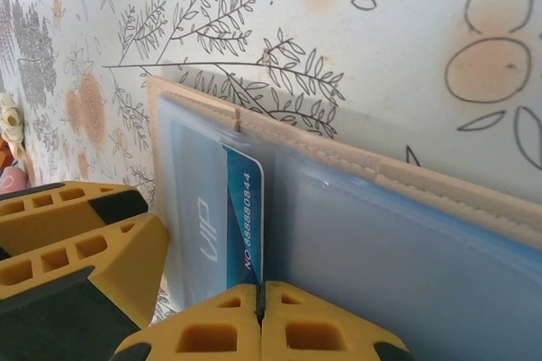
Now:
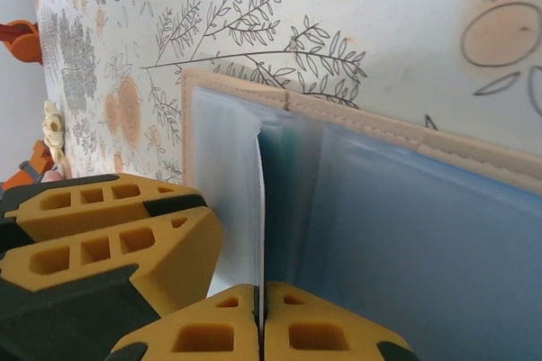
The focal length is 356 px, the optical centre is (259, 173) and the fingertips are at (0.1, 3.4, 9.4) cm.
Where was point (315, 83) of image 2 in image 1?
[290, 101]
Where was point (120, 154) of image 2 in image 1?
[84, 155]
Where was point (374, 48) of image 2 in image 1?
[352, 70]
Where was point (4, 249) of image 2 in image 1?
out of view
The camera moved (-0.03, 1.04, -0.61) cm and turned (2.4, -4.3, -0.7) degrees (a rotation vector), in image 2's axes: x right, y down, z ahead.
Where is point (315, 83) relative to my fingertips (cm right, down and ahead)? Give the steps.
In image 1: (290, 101)
Lens distortion: small
Without the rotation = (290, 101) rotated by (-2.4, 4.3, 0.7) degrees = (318, 116)
Shift in y = 116 - 83 = 33 px
Pixels from centre = 116 - 173 = -57 px
Depth = (focal length * move down - pixels from centre * move ahead) / shift = (356 * 1.04 - (-57) * (-0.61)) / 33 = (370.24 - 34.77) / 33 = 335.47 / 33 = 10.2 cm
Right of the camera = (x - centre x) * depth / focal length = (315 - 259) * 10.2 / 356 = 1.6 cm
Down from the camera = (y - centre y) * depth / focal length = (83 - 173) * 10.2 / 356 = -2.6 cm
Offset = (right, down, depth) - fingertips = (1.6, -2.6, 10.2) - (0.1, 3.4, 9.4) = (1.5, -6.0, 0.8) cm
Would closing now pinch that exact spot? no
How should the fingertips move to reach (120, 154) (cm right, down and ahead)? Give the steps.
In image 1: (84, 155)
Lens distortion: small
Without the rotation = (84, 155) rotated by (-2.4, 4.3, 0.7) degrees = (116, 168)
Shift in y = 168 - 154 = 14 px
Pixels from centre = 168 - 173 = -5 px
Depth = (focal length * move down - pixels from centre * move ahead) / shift = (356 * 1.04 - (-5) * (-0.61)) / 14 = (370.24 - 3.05) / 14 = 367.19 / 14 = 26.2 cm
Right of the camera = (x - centre x) * depth / focal length = (120 - 259) * 26.2 / 356 = -10.2 cm
Down from the camera = (y - centre y) * depth / focal length = (154 - 173) * 26.2 / 356 = -1.4 cm
Offset = (right, down, depth) - fingertips = (-10.2, -1.4, 26.2) - (0.1, 3.4, 9.4) = (-10.3, -4.8, 16.8) cm
Would closing now pinch that exact spot? no
